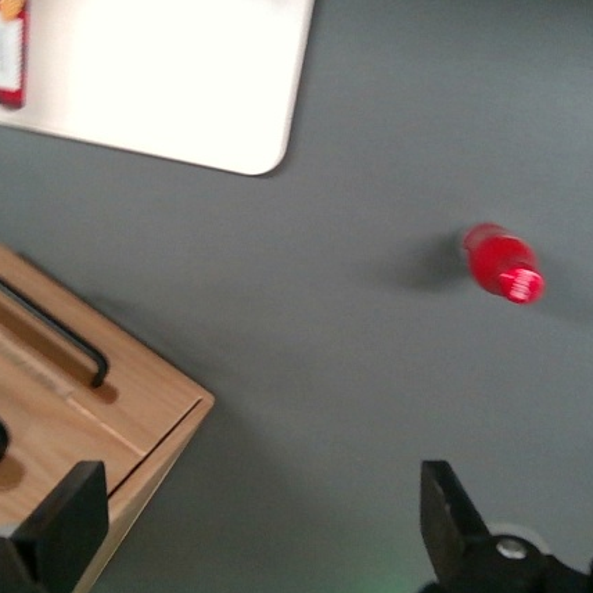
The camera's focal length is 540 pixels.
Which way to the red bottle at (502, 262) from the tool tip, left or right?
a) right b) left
a
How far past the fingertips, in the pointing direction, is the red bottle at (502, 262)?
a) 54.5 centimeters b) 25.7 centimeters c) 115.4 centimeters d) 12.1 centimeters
b
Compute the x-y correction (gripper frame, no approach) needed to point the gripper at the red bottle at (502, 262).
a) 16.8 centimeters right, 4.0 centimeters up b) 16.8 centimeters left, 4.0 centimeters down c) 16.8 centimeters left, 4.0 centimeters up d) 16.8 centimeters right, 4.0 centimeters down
a
